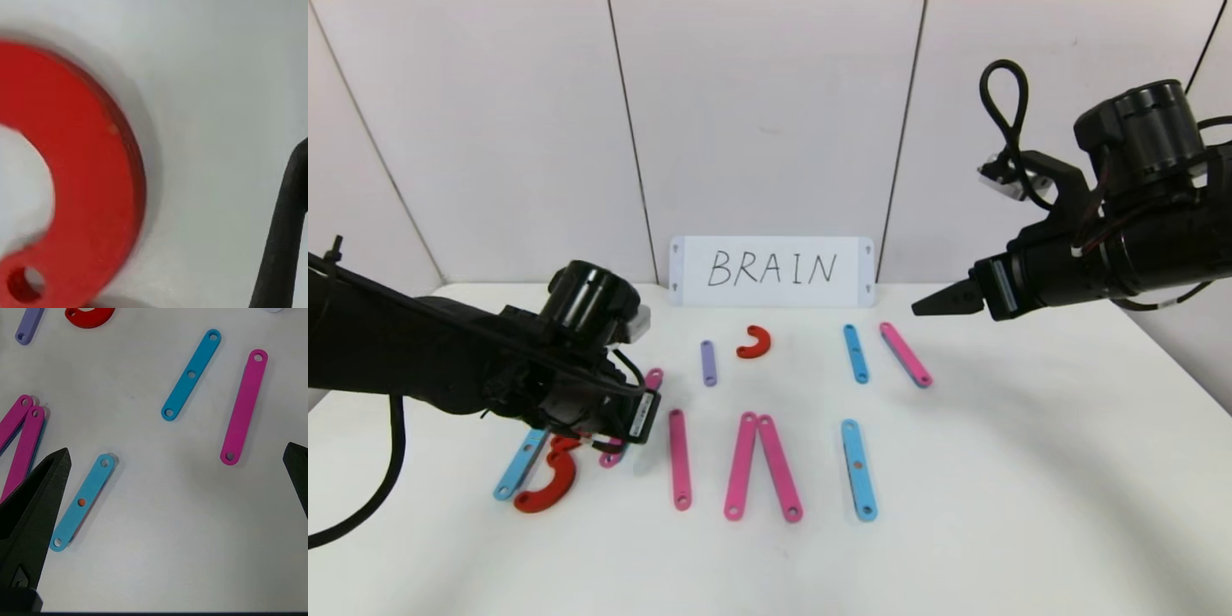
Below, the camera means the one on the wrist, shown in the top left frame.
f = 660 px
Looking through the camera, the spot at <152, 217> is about 17.3 cm away.
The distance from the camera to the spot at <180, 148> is 16.8 cm.
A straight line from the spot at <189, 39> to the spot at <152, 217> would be 4.6 cm long.
